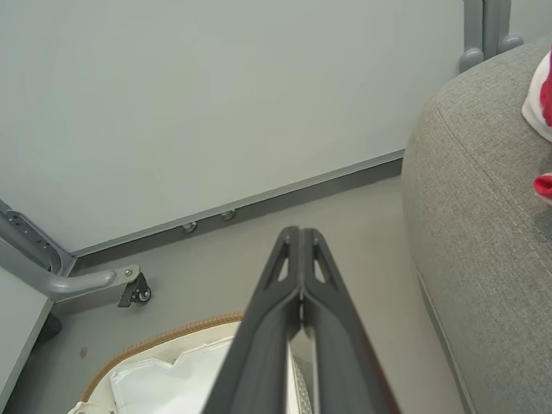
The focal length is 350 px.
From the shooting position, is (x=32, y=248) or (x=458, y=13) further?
(x=32, y=248)

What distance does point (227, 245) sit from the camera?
30.86 inches

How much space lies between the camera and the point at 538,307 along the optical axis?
0.605 ft

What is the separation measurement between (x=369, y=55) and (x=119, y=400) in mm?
641

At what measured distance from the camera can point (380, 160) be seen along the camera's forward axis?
2.296 ft

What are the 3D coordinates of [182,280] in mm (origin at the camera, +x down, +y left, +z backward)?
(160, 203, -753)

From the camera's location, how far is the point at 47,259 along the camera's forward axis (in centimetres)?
81.9

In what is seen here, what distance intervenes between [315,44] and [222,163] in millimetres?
282

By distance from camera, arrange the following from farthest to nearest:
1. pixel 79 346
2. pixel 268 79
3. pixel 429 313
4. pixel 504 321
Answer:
1. pixel 79 346
2. pixel 268 79
3. pixel 429 313
4. pixel 504 321

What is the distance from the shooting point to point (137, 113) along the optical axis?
2.019 feet

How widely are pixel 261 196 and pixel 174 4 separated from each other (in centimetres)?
38.5

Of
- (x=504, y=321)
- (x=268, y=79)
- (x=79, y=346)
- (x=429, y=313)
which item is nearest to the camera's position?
(x=504, y=321)

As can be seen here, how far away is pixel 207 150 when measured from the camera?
2.201ft

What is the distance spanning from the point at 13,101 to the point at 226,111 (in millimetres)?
362

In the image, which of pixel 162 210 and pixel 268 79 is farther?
pixel 162 210

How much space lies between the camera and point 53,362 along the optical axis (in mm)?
721

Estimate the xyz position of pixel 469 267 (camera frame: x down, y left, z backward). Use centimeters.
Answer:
(4.4, -14.1, -24.3)

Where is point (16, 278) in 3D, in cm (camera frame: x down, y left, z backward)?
(14.0, 50.8, -67.9)

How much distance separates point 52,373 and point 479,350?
0.80 metres

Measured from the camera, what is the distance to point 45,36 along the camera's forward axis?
1.726ft

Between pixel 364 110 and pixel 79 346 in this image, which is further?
pixel 79 346

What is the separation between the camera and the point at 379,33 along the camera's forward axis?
54.0 cm

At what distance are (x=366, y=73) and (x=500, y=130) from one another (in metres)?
0.37
